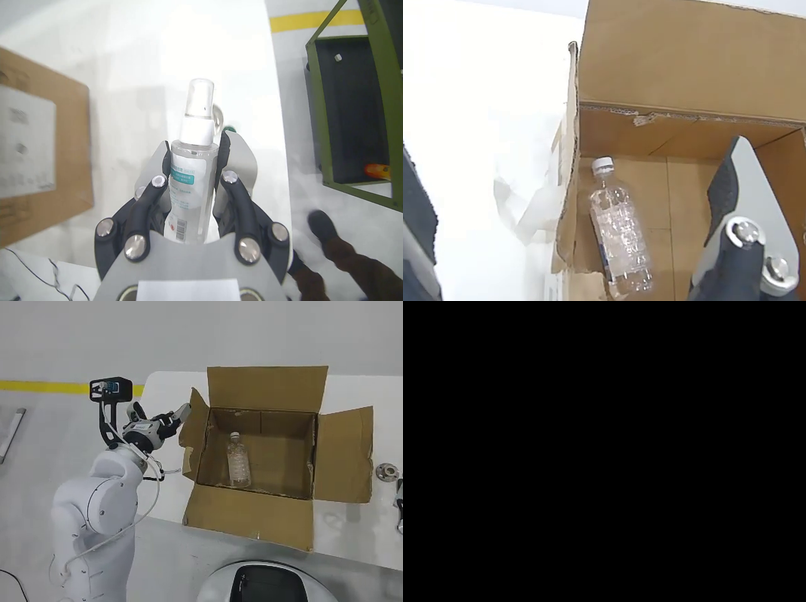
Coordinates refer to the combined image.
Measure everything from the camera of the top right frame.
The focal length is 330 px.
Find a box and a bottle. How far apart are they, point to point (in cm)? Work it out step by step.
Box: pixel (707, 80), depth ~ 35.3 cm
Bottle: pixel (621, 231), depth ~ 41.8 cm
Difference across the image ~ 20.2 cm
Depth difference = 41.8 - 35.3 = 6.5 cm
Total distance = sqrt(difference across the image**2 + depth difference**2) = sqrt(20.2**2 + 6.5**2) = 21.2 cm
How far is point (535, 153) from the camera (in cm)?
48.8
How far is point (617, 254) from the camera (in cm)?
40.6
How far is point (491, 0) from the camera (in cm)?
130.5
